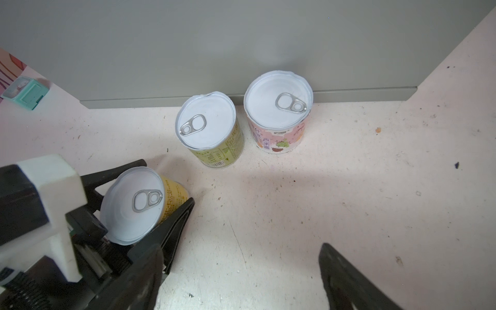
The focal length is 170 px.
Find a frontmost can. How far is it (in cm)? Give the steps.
Position in the image: (209, 132)
Endpoints: (180, 140), (237, 122)
Size in pixels = sqrt((237 - 180)^2 + (140 - 122)^2) = 60 px
True size ≈ 6.9 cm
Depth = focal length * true size / size in pixels = 170 * 6.9 / 60 = 19.6 cm
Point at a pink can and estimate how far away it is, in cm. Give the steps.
Position in the image: (279, 94)
Endpoints: (243, 101), (305, 120)
Size in pixels = sqrt((305 - 243)^2 + (120 - 101)^2) = 65 px
True size ≈ 7.0 cm
Depth = focal length * true size / size in pixels = 170 * 7.0 / 65 = 18.3 cm
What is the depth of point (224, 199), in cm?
22.7
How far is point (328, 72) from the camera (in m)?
0.204
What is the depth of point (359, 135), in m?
0.221
